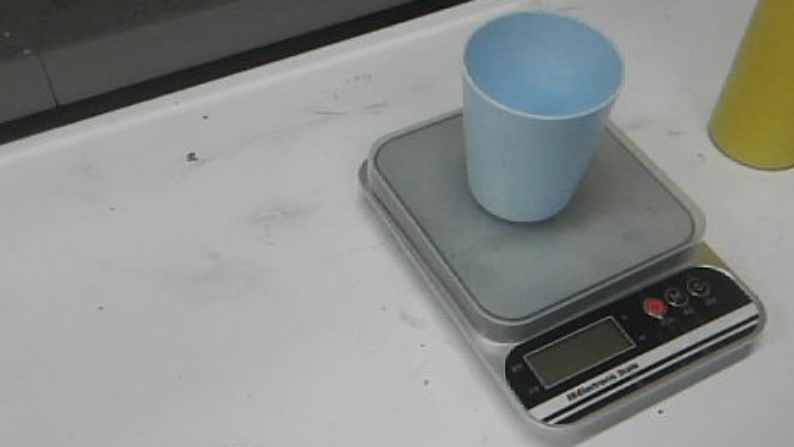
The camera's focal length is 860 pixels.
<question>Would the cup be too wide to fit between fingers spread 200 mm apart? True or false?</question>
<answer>False</answer>
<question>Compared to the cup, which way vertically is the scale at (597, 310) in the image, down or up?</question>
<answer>down</answer>
